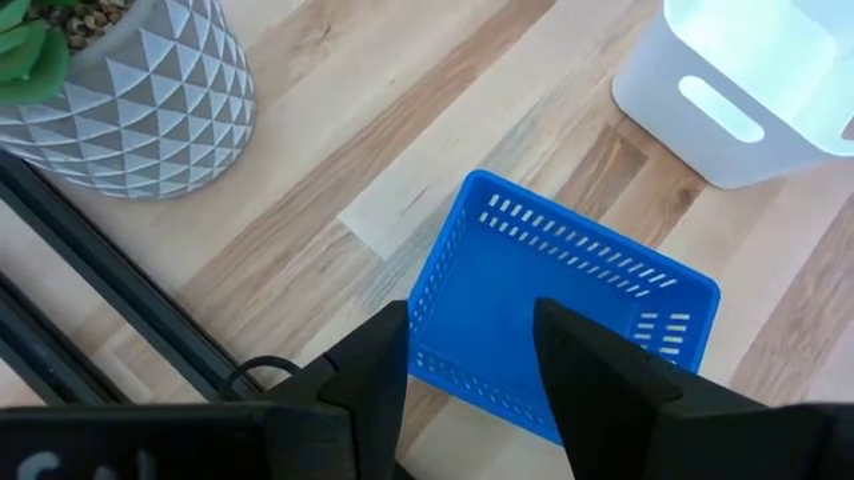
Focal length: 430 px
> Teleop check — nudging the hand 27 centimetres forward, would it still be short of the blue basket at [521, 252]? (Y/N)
N
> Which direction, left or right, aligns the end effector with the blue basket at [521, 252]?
right
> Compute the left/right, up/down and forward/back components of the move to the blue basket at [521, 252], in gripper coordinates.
right: 4.9 centimetres, down: 4.7 centimetres, forward: 17.1 centimetres
